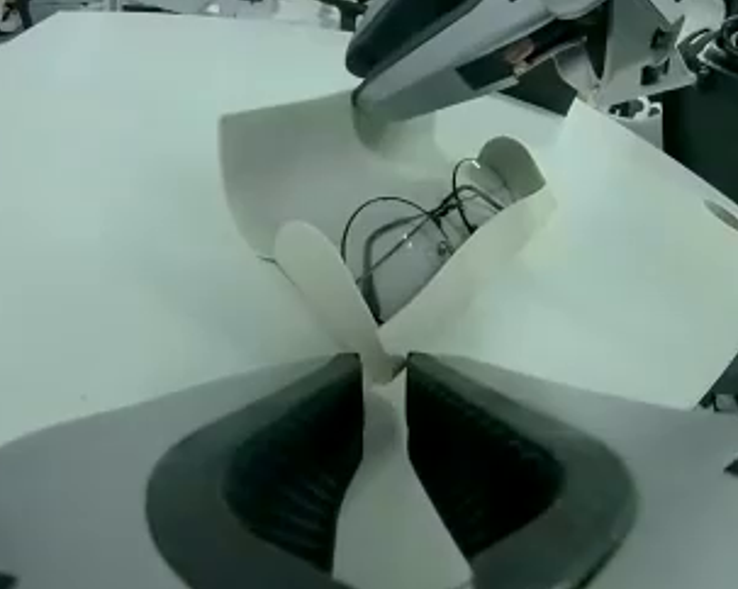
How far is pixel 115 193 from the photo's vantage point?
158 mm

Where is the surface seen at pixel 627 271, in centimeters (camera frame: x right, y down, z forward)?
(16.1, -0.6, 20.6)

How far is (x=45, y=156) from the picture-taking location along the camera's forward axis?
158 millimetres

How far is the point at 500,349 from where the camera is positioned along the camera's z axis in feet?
0.502

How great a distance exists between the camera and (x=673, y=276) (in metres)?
0.212

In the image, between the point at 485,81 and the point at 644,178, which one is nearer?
the point at 485,81

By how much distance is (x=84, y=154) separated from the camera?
169 millimetres

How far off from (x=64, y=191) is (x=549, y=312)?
0.244m

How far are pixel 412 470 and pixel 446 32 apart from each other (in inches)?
6.18

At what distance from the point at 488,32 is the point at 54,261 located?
0.194 m

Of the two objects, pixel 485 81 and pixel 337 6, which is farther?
pixel 337 6

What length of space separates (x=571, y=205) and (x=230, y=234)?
0.770 feet

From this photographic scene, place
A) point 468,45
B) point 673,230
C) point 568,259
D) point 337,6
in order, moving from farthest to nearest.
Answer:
point 337,6, point 673,230, point 568,259, point 468,45

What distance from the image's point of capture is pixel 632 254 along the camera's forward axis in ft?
0.726

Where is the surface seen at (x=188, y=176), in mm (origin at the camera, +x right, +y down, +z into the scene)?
(-98, -59, 181)

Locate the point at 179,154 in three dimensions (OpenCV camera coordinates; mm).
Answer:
(-112, -76, 190)

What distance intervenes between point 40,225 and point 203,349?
0.100 metres

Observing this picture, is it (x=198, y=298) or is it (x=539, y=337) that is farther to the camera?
(x=539, y=337)

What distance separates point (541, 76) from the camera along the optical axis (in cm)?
37.8

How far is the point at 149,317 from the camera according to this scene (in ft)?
0.415

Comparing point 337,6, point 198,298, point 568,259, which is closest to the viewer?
point 198,298

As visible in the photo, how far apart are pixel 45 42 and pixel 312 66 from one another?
293 millimetres

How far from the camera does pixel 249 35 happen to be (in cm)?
36.6
